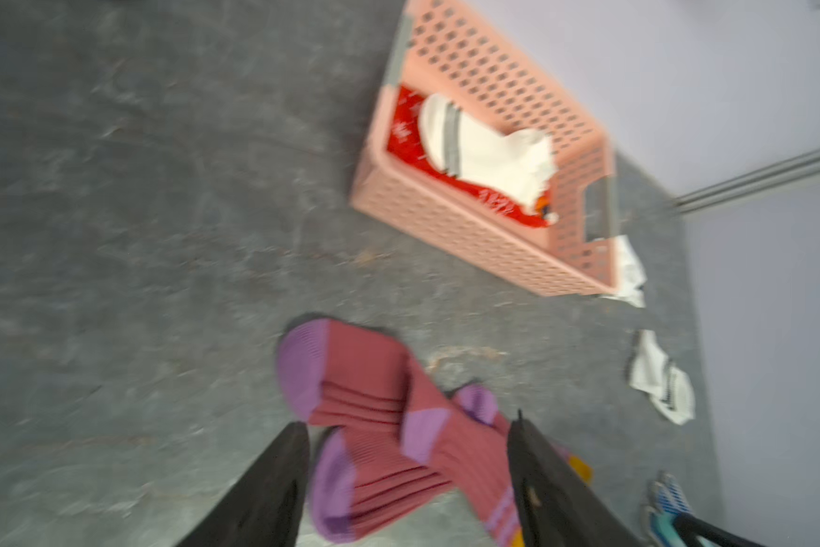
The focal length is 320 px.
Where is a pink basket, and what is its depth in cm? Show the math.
Position in the image: (453, 57)
Edges: (458, 256), (544, 73)
Size in pixels = √((544 − 458)² + (256 − 73)²) = 202 px
True size ≈ 22.4 cm
Distance from the camera = focal length × true size ÷ size in pixels = 320 × 22.4 ÷ 202 = 35.5 cm
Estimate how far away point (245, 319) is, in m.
0.230
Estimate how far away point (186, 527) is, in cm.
19.0
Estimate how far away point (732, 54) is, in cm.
45.7
